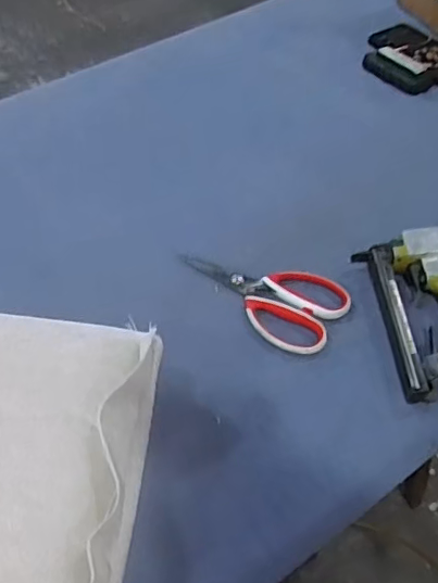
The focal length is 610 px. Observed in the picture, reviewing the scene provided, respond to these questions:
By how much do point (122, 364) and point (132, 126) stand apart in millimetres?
468

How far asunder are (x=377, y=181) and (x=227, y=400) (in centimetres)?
37.6

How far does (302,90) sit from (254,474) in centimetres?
57.5

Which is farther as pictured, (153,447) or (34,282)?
(34,282)

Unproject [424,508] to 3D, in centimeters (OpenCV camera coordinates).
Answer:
(41.7, 44.1, 119.3)

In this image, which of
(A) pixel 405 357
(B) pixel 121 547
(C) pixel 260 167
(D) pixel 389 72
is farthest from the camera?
(D) pixel 389 72

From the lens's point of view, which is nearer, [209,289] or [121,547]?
[121,547]

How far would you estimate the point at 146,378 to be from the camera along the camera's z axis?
504 mm

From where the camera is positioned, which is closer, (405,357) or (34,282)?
(405,357)

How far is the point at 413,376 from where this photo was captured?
1.798 ft

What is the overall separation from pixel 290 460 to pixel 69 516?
0.194 m

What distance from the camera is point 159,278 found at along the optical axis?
649 millimetres

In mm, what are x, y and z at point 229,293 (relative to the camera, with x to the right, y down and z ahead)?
(11, 3, 635)

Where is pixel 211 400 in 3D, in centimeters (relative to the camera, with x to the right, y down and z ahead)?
(-0.7, 10.0, 55.0)

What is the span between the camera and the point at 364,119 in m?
0.833

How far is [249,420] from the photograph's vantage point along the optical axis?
53.9cm

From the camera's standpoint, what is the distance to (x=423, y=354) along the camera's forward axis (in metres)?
0.574

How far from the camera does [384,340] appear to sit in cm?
59.7

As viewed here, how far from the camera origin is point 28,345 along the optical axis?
512 millimetres

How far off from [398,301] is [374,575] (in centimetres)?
75.3

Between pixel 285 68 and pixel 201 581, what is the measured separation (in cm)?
71.2

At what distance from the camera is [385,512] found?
119.1cm

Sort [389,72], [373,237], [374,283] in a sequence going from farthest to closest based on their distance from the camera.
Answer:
[389,72]
[373,237]
[374,283]
